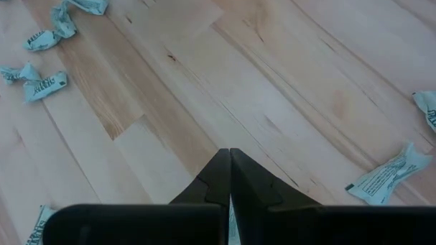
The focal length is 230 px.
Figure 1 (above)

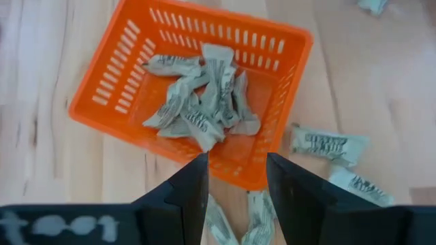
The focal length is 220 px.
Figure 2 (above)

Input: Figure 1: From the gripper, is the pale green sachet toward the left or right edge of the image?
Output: left
